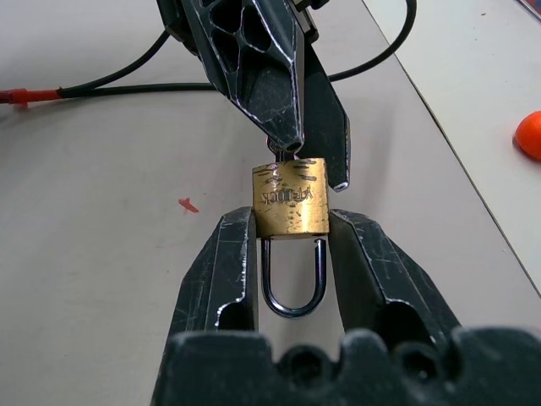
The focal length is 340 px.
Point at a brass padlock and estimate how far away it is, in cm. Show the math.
Location: (290, 188)
Opposite edges: (288, 161), (292, 237)
Size in pixels = √((292 - 288)² + (237 - 161)²) = 76 px
Real size ≈ 2.3 cm
Depth = focal length · real size / size in pixels = 340 · 2.3 / 76 = 10.3 cm
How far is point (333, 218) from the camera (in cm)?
10.3
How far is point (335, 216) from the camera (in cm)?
10.3
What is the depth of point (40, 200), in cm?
20.2
